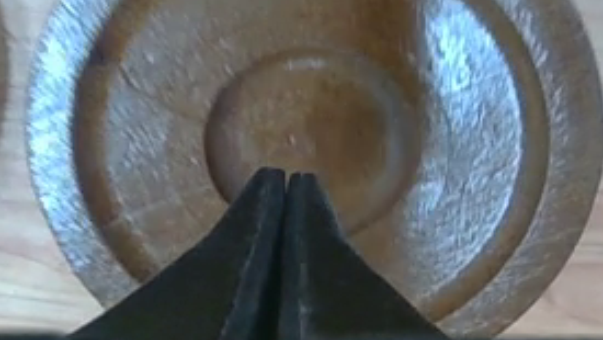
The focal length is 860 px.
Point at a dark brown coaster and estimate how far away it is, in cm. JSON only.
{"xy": [336, 20], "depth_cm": 15.6}
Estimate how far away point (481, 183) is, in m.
0.165
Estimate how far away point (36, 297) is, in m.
0.187
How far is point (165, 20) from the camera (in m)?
0.156
